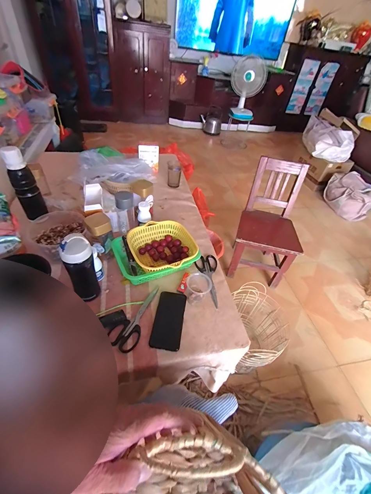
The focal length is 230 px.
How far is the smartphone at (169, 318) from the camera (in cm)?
62.0
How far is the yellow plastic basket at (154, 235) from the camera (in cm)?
74.9
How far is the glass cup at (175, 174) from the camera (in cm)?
110.8
